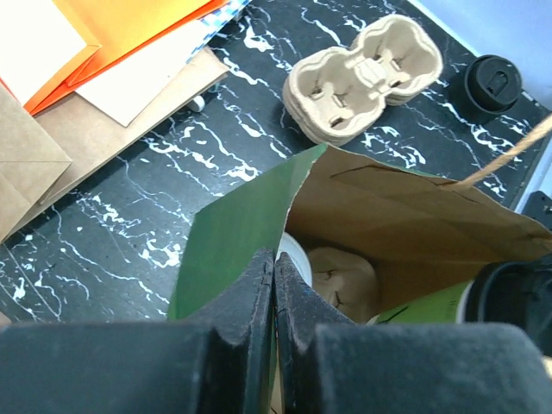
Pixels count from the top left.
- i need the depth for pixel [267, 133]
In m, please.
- 0.475 meters.
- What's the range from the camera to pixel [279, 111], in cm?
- 48.6 centimeters.
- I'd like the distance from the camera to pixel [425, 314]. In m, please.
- 0.209 meters.
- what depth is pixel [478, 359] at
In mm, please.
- 31 millimeters.
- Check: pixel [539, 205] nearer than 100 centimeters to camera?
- Yes.
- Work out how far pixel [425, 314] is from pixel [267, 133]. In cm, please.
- 32.2 centimeters.
